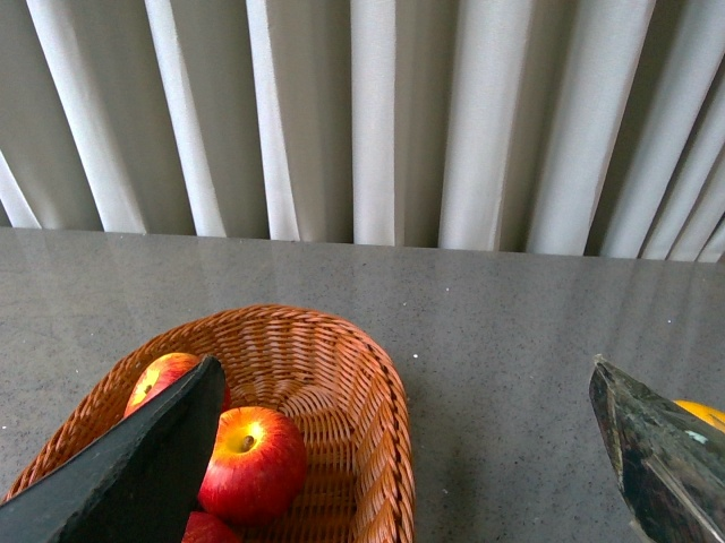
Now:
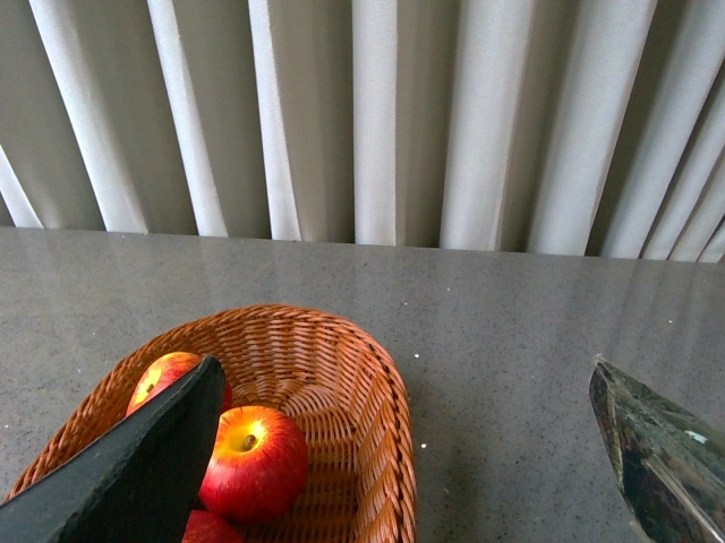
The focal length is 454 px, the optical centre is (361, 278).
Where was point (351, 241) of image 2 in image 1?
[350, 241]
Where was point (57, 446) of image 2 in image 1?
[54, 447]
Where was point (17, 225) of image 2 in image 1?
[14, 226]
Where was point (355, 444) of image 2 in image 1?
[353, 444]
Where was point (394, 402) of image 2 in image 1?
[393, 402]
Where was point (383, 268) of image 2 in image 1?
[382, 268]
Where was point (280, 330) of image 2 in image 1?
[278, 331]
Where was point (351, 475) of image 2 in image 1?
[350, 476]
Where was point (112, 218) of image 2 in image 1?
[110, 219]
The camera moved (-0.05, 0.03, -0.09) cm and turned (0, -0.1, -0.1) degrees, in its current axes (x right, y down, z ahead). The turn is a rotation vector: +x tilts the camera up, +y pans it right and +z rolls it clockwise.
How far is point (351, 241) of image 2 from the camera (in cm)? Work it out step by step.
Match in image 1: (350, 241)
Lens distortion: small
Corrected for the turn = (350, 241) rotated by (0, 0.1, 0.1) degrees = (351, 241)
Parallax in x = 351 - 351 = 0 px, too small to triangulate
Estimated depth ≈ 73.4 cm
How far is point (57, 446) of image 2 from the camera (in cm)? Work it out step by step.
Match in image 1: (54, 447)
Lens distortion: small
Corrected for the turn = (54, 447) rotated by (0, 0.1, 0.1) degrees = (55, 446)
Parallax in x = 55 - 57 = -2 px, too small to triangulate
Estimated depth ≈ 30.2 cm
